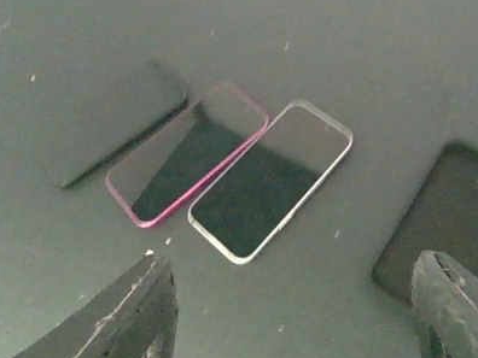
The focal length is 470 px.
(1) Next: overall length of the silver-rimmed phone at column 255, row 197. I need it in metres. Just the number.
Solution: 0.151
(2) I need the length of the magenta-rimmed phone at column 169, row 169. I need it in metres. Just the number.
Solution: 0.151
(3) I want to know how far the black case at column 464, row 211 is from the camera. I need it in metres. Just the number.
Solution: 0.375
